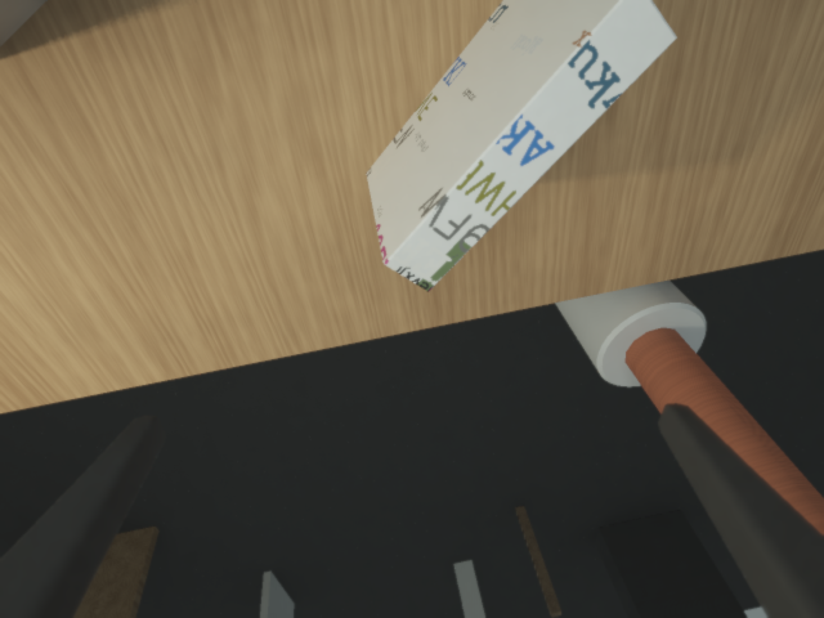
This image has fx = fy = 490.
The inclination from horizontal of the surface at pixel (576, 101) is 0 deg.
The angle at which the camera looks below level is 51 deg.
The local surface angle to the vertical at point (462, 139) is 0 deg.
